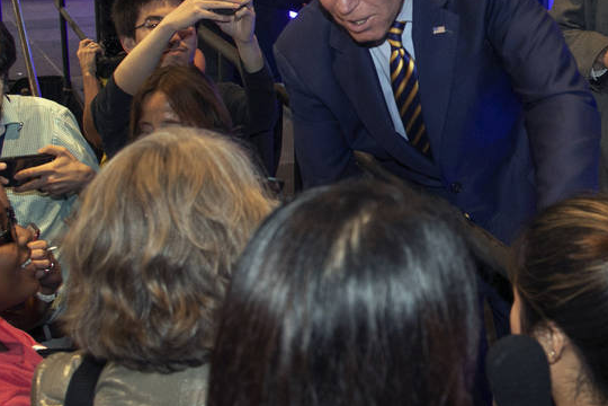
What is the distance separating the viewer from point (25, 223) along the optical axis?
2591 millimetres

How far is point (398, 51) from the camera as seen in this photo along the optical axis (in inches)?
84.3

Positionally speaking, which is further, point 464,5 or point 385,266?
point 464,5

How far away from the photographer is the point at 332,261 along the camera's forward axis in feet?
2.63

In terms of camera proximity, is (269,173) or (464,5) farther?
(269,173)

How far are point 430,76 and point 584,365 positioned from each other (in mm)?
943

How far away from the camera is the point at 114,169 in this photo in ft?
4.60

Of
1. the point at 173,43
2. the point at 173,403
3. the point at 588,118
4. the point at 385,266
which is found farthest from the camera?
the point at 173,43

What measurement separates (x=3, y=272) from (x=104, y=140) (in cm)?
108

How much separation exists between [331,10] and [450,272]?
1.26 metres

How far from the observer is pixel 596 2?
9.52 ft

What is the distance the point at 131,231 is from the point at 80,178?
1.19m

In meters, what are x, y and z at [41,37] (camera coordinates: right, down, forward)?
(-2.53, -1.59, 9.62)

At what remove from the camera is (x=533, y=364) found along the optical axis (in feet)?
2.67

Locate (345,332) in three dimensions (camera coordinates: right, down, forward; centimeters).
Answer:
(3, 10, 79)

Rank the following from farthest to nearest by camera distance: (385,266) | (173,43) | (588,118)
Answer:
(173,43) → (588,118) → (385,266)

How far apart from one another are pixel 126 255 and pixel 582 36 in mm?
1855

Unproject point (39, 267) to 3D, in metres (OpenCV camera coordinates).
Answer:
(-0.54, 0.13, 2.06)

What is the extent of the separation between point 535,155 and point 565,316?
80 cm

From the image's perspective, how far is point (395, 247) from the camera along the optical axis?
0.82 meters

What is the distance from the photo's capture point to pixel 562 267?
1281 millimetres

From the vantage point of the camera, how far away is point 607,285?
4.11ft
